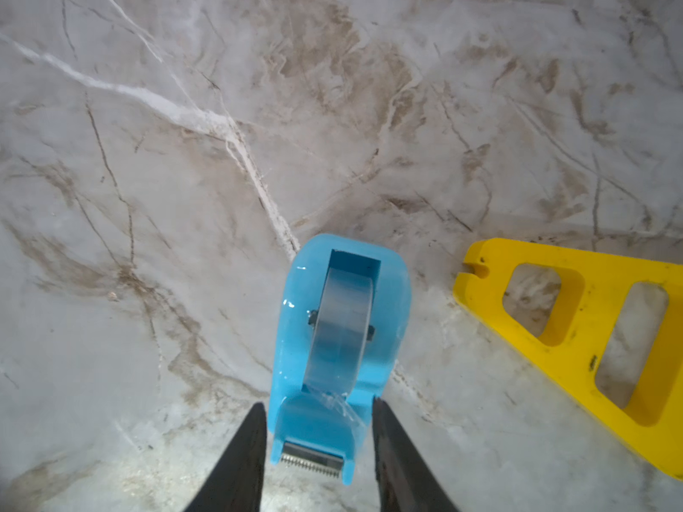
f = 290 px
The left/right gap between the gripper fingers and the blue tape dispenser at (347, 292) measures 0.01 metres right.
The blue tape dispenser lies ahead of the gripper tips, along the gripper axis, by 0.03 metres.
